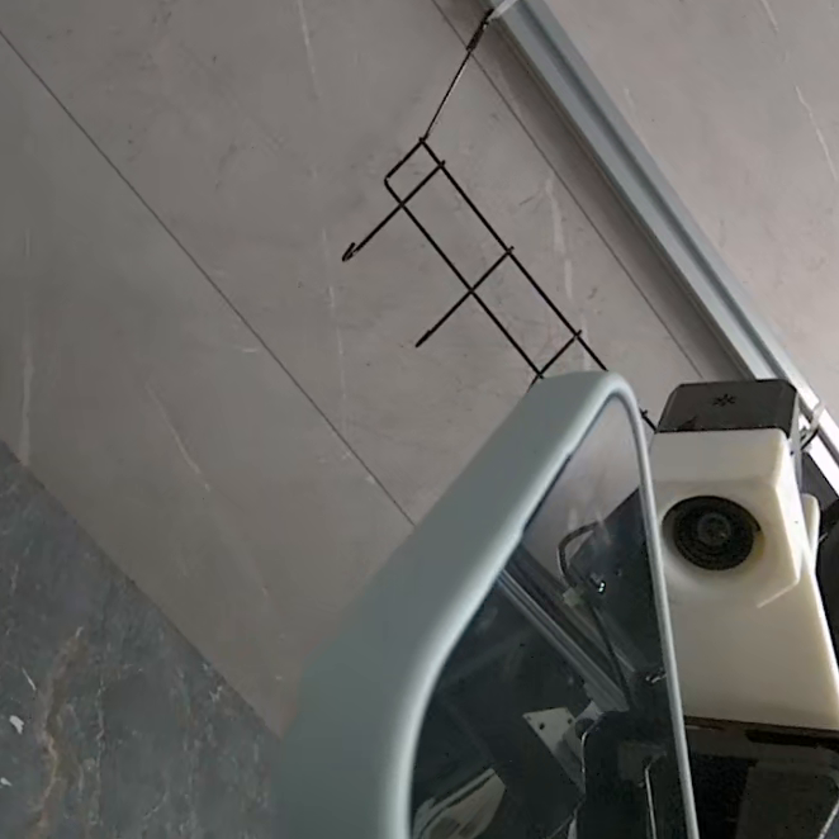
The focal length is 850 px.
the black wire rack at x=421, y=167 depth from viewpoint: 0.631 meters
